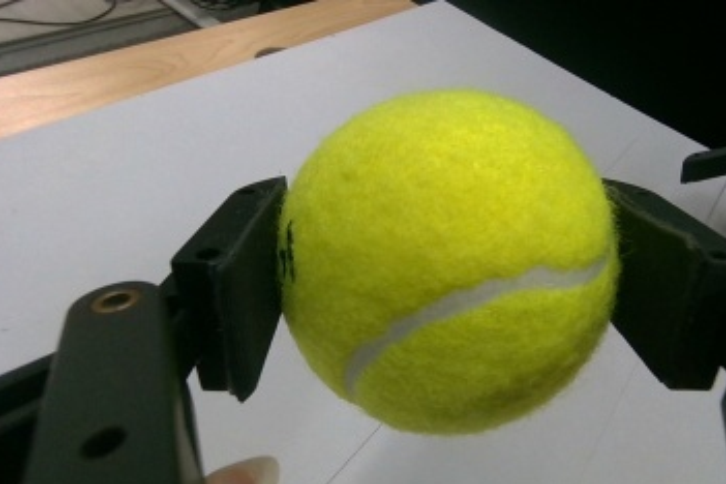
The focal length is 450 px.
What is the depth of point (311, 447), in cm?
20.8
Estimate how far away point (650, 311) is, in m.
0.08
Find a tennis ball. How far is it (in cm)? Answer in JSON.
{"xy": [447, 238], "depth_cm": 5.8}
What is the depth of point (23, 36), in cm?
145.7
